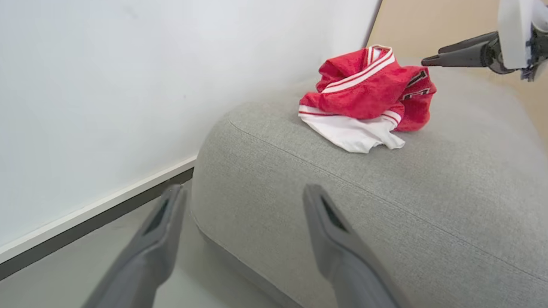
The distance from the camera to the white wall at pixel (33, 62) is 0.393 metres.
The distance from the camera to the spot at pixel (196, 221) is 0.557 metres.
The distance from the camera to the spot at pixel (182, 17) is 0.595 metres.
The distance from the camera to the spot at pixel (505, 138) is 0.545 metres.
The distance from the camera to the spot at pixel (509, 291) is 0.326 metres.
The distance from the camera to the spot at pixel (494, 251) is 0.340 metres.
